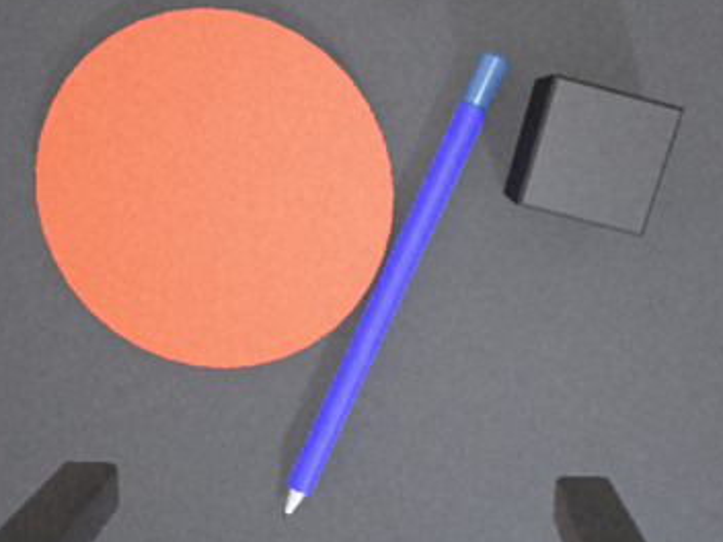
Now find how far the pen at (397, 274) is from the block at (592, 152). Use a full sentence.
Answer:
The direct distance between the block at (592, 152) and the pen at (397, 274) works out to 58 mm.
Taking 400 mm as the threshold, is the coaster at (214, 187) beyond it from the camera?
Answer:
No
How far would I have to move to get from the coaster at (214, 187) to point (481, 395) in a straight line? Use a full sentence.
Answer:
The 3D distance between the coaster at (214, 187) and point (481, 395) comes to 90 mm.
